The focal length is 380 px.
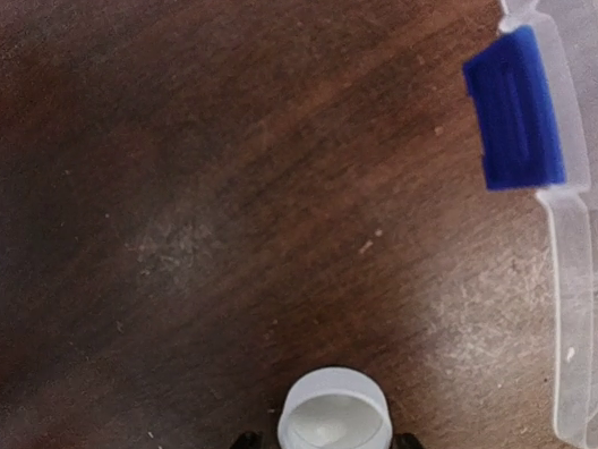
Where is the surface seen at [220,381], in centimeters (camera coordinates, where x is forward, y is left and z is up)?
(9.9, 2.3, -4.4)

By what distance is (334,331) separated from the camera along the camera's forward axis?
0.094m

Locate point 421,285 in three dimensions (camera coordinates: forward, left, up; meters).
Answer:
(0.090, -0.030, -0.015)

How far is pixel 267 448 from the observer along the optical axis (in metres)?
0.100

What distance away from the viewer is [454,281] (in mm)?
89

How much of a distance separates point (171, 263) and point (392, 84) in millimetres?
72

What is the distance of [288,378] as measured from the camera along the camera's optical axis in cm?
9.7

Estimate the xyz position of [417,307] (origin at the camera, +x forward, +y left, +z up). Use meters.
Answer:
(0.091, -0.030, -0.021)

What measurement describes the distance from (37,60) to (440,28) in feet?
0.394

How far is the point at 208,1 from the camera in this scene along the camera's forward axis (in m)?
0.089

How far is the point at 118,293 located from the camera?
0.329 feet

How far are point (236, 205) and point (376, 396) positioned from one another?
2.35 inches

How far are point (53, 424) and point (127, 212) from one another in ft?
0.301

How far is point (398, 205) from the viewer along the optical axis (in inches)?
3.51

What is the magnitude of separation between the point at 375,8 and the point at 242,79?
0.125 ft

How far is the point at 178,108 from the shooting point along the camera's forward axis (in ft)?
0.305

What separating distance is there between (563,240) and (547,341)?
0.095 ft

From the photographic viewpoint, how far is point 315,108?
0.292 ft
